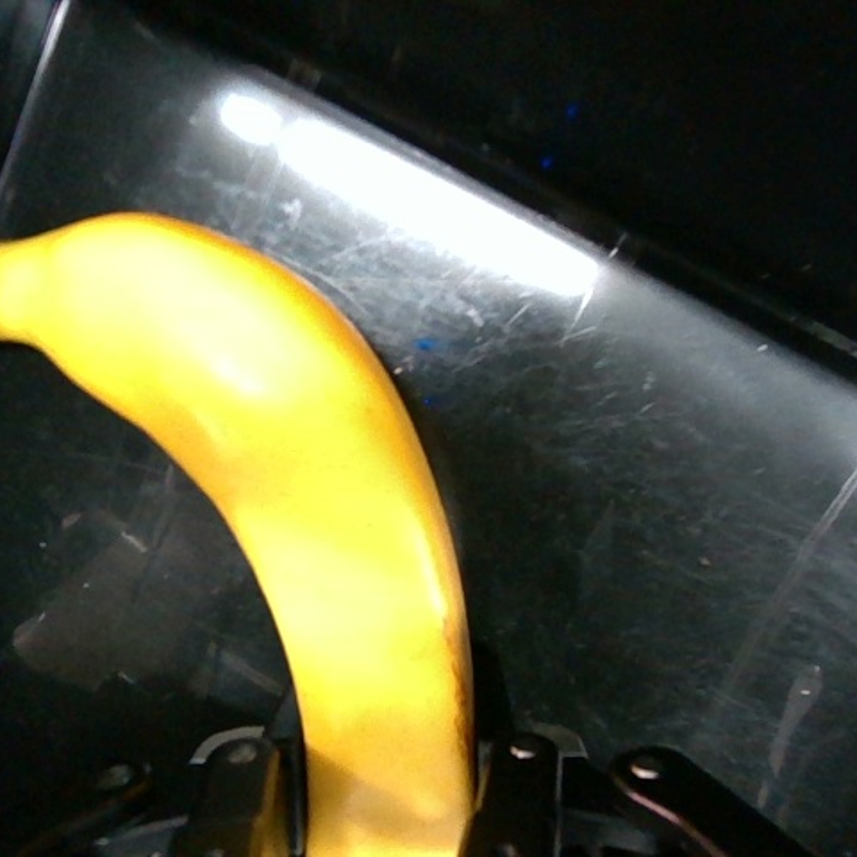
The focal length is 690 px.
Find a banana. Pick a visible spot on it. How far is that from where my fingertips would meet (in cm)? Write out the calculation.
Where the fingertips would meet: pixel (401, 697), depth ~ 16.4 cm
Banana: pixel (199, 338), depth ~ 10.5 cm
Forward = object depth - fingertip depth = 10.5 - 16.4 = -5.9 cm
Right of the fingertips ~ -2.7 cm
Down from the fingertips ~ -7.7 cm
Distance = sqrt(forward**2 + right**2 + down**2) = sqrt((-5.9)**2 + (-2.7)**2 + (-7.7)**2) = 10.1 cm
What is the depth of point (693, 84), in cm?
9.7
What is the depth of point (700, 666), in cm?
15.0
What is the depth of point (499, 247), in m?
0.14
